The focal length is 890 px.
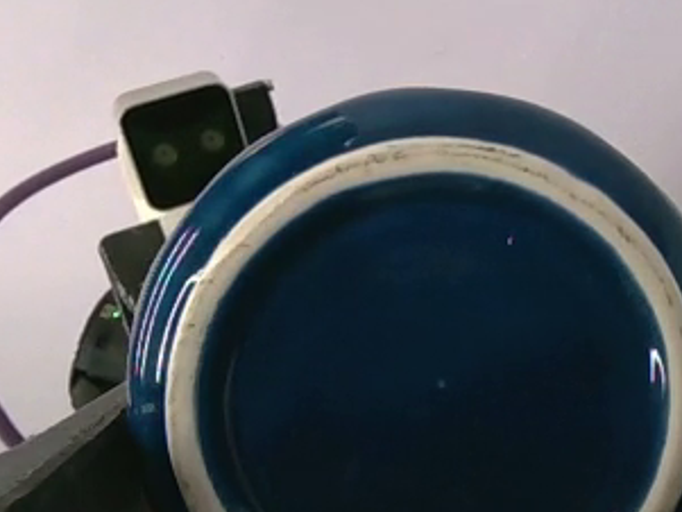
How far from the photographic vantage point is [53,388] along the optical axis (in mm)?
835

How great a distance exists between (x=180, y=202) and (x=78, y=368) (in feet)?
0.288

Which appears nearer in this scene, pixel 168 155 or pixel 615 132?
pixel 168 155

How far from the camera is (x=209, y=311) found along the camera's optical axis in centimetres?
11.3

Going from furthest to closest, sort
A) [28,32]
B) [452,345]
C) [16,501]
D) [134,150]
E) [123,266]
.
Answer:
[28,32], [134,150], [123,266], [452,345], [16,501]

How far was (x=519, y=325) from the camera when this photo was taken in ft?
0.373

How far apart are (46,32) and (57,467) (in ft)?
2.483

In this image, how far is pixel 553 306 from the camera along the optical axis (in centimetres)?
11.3

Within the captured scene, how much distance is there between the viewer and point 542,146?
111 mm

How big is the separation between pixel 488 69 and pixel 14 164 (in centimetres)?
42.9

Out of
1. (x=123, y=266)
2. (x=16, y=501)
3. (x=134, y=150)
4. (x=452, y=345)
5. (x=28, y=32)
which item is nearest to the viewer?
(x=16, y=501)

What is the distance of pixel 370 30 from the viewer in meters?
0.798

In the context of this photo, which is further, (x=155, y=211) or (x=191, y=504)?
(x=155, y=211)

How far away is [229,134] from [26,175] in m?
0.529

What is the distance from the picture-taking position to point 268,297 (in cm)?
11.5

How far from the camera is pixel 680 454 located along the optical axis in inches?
4.42

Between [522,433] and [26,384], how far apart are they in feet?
2.584

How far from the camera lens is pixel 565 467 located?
0.379 feet

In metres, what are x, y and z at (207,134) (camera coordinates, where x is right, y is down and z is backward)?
(-0.049, -0.045, -0.342)

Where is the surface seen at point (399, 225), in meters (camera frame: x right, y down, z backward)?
(0.008, -0.004, -0.113)

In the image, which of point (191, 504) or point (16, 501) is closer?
point (16, 501)

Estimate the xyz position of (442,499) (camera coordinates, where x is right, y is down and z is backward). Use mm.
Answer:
(14, 33, -117)

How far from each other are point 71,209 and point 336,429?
72.9 centimetres
